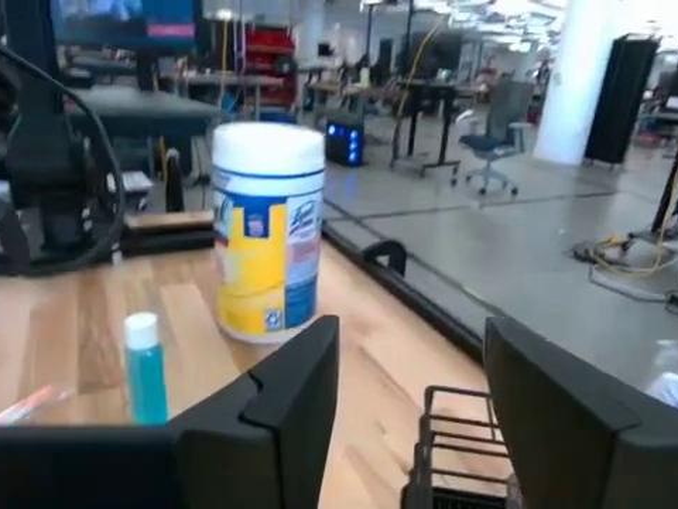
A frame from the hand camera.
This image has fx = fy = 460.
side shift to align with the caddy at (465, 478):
Right 62mm
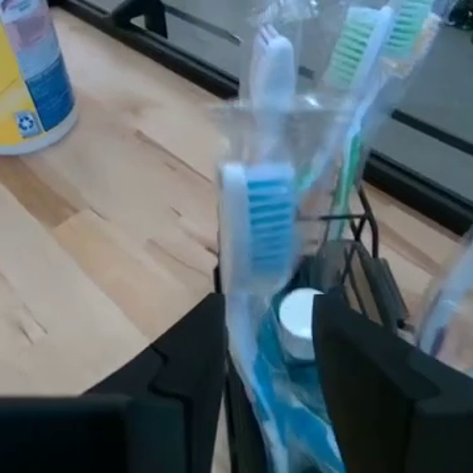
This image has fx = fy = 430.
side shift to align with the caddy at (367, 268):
Right 52mm
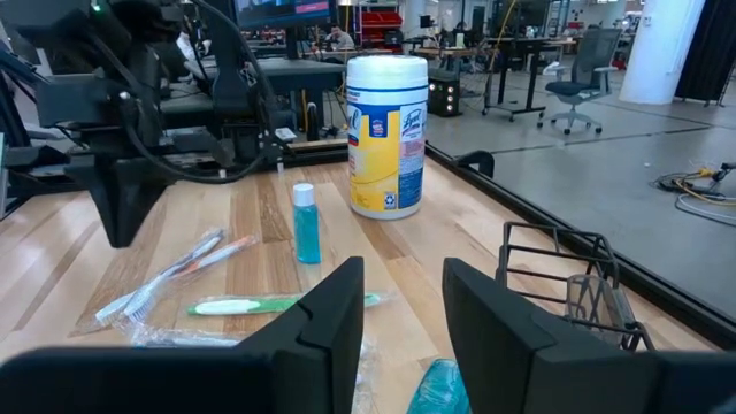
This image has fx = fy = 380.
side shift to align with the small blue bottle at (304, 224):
Left 83mm
